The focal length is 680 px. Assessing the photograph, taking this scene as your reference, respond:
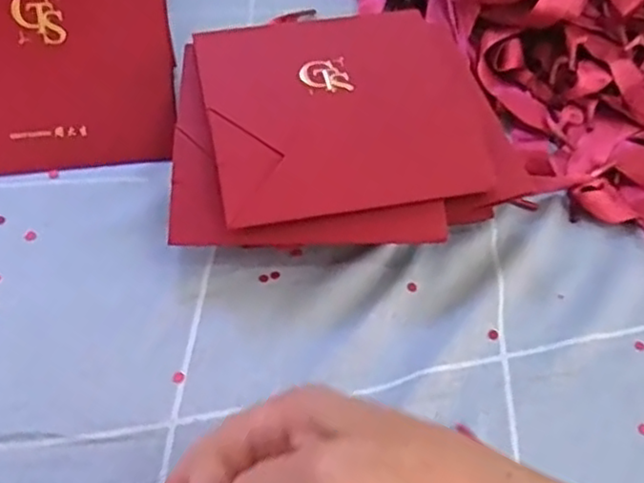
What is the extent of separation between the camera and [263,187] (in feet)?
1.09

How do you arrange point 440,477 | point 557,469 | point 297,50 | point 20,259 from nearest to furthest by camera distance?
point 440,477
point 557,469
point 20,259
point 297,50

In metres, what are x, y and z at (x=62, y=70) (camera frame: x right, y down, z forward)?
(-0.150, -0.099, 0.391)

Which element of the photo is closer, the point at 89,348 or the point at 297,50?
the point at 89,348

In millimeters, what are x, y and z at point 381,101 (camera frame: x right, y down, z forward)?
(32, -77, 374)

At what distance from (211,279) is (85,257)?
0.07 metres

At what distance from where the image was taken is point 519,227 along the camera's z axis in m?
0.39

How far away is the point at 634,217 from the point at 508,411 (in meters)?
0.15

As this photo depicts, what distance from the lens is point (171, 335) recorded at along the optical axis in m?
0.33

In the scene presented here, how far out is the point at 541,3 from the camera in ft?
1.43

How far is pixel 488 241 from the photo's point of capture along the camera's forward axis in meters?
0.38

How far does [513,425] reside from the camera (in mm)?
323

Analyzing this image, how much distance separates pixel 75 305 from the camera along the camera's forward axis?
334mm

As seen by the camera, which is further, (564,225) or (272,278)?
(564,225)

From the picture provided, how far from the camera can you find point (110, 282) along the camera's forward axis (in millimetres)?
344

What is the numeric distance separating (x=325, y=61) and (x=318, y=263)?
0.388ft

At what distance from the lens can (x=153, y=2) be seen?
0.40 metres

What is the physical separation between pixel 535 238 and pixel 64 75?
0.29m

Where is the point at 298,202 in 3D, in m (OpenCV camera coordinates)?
(-0.012, -0.019, 0.335)

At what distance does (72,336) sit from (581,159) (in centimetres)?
31.1

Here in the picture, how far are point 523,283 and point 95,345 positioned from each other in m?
0.23

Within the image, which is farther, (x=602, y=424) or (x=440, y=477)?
(x=602, y=424)

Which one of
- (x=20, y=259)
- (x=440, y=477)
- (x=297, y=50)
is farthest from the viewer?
(x=297, y=50)
